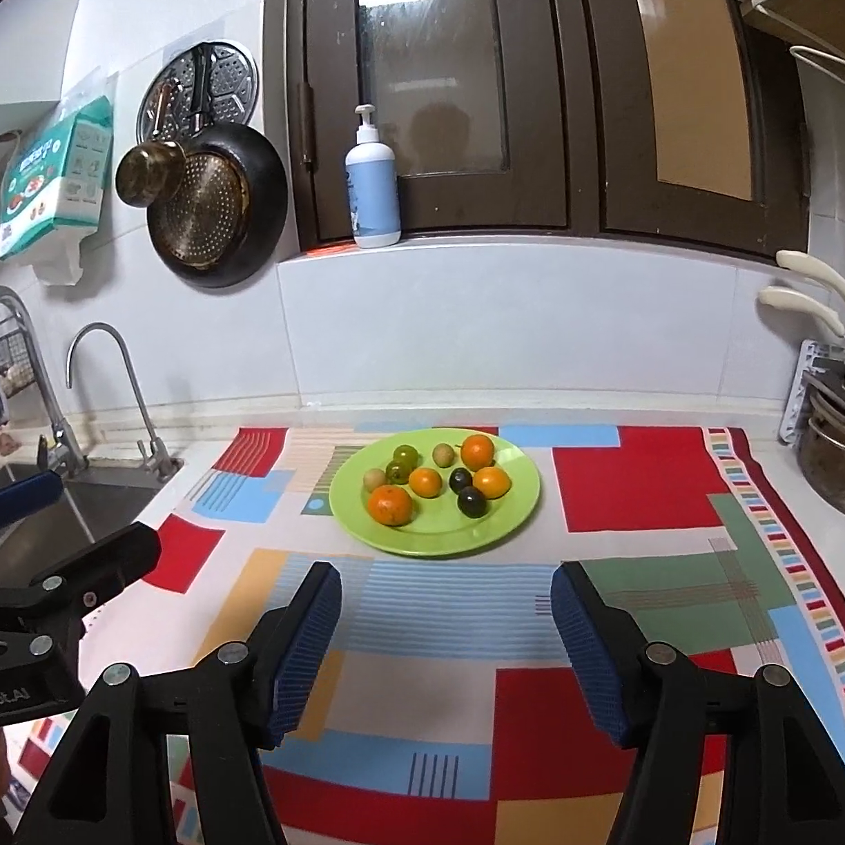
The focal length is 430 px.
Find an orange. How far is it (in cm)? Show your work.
Location: (388, 504)
Edges: (366, 505), (412, 505)
Apparent size = 412 − 366 = 46 px
Physical size ≈ 4.5 cm
Depth = focal length × physical size ÷ apparent size = 430 × 4.5 ÷ 46 = 42.1 cm
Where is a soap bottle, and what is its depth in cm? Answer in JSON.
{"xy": [372, 175], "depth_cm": 41.3}
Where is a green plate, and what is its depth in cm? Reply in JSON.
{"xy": [438, 529], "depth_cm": 40.3}
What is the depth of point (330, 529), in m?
0.418
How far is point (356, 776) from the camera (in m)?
0.207
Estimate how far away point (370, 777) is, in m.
0.206
